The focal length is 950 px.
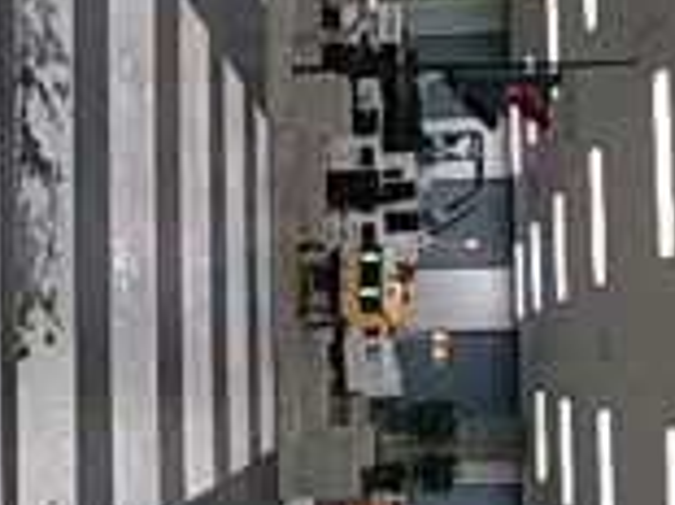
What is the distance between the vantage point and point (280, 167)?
22.668ft

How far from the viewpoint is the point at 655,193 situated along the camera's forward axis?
6.734 m

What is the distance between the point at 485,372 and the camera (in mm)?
11338

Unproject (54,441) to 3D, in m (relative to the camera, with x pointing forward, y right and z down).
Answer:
(2.566, -0.786, 0.528)

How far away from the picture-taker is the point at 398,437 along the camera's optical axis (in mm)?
11624

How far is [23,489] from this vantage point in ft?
7.733

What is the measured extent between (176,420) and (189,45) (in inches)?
66.11

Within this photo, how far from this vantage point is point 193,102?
4.388 metres

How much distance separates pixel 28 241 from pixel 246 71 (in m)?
3.408

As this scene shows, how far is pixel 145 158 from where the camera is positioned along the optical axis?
3.551m

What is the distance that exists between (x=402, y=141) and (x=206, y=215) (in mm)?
5661

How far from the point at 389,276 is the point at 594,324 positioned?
8.241ft

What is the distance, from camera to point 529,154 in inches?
432.30

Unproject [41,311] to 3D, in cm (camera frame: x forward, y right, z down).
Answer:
(252.0, -79.9, 16.1)

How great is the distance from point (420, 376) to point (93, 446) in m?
8.845

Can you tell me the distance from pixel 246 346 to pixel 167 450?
1690mm

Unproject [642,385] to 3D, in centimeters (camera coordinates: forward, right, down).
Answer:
(708.7, 227.4, 100.6)

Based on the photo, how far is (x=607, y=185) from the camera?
26.882 feet
